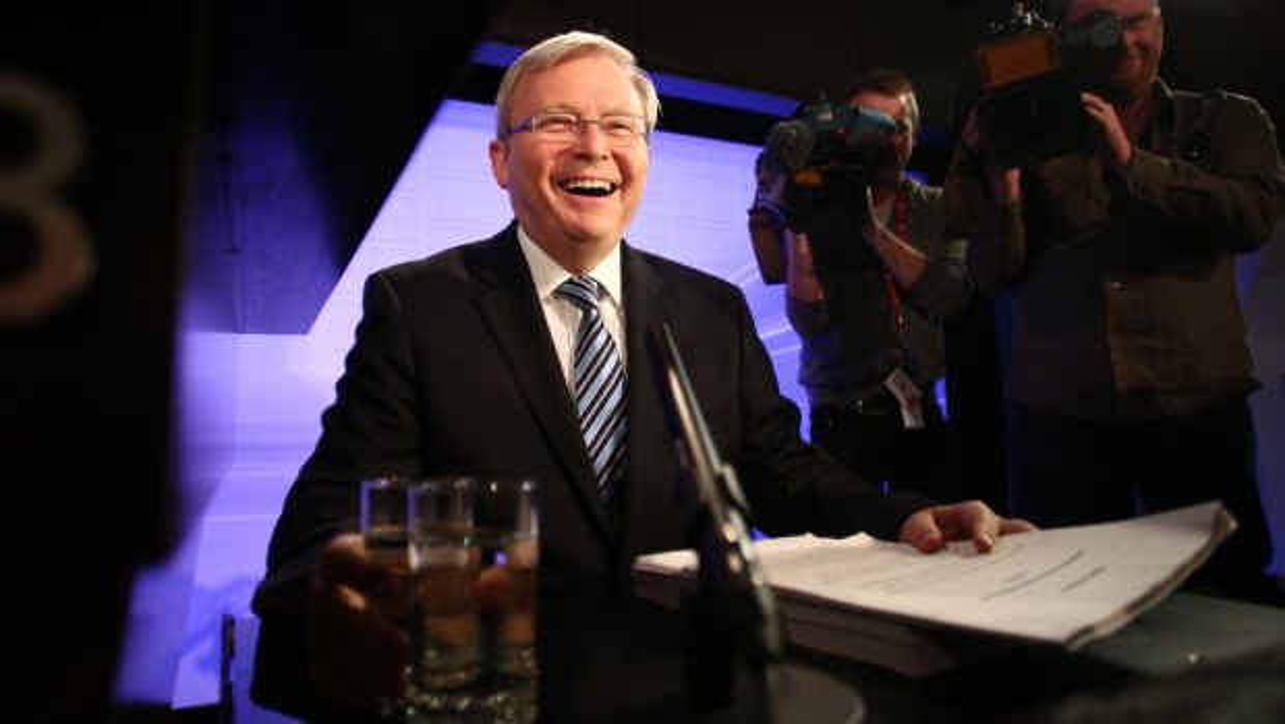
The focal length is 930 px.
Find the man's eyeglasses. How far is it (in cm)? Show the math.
Pixel: (577, 127)
Edges: (506, 129), (649, 127)
Size in the image = sqrt((649 - 506)^2 + (129 - 127)^2) = 143 px
Real size: about 16.2 cm
Distance from the camera = focal length * real size / size in the image = 930 * 16.2 / 143 = 105.4 cm
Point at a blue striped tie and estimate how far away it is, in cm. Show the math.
Pixel: (597, 393)
Edges: (583, 276), (616, 525)
Size in the image = sqrt((616 - 583)^2 + (525 - 276)^2) = 251 px
Real size: about 25.5 cm
Distance from the camera = focal length * real size / size in the image = 930 * 25.5 / 251 = 94.5 cm
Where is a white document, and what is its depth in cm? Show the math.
Pixel: (971, 581)
Edges: (639, 594), (1207, 557)
Size in the image = sqrt((1207 - 639)^2 + (594 - 557)^2) = 569 px
Real size: about 32.8 cm
Distance from the camera = focal length * real size / size in the image = 930 * 32.8 / 569 = 53.6 cm
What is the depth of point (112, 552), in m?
0.344
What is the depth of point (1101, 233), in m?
1.405
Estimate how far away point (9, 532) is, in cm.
33.7
